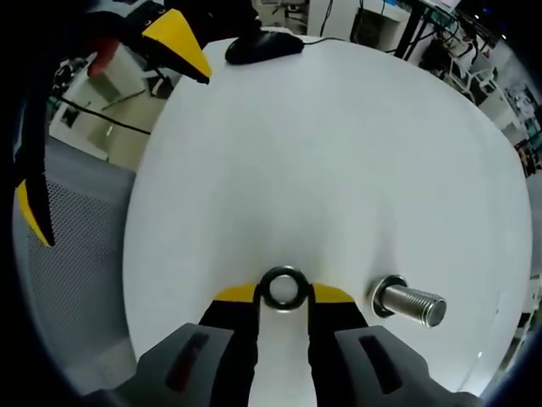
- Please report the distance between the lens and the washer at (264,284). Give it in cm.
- 12.0 cm
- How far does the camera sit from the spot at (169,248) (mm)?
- 131 mm
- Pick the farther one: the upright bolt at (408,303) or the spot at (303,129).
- the spot at (303,129)
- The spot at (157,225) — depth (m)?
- 0.135 m
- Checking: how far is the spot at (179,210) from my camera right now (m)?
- 0.137 m
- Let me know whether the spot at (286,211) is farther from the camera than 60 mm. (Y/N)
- Y
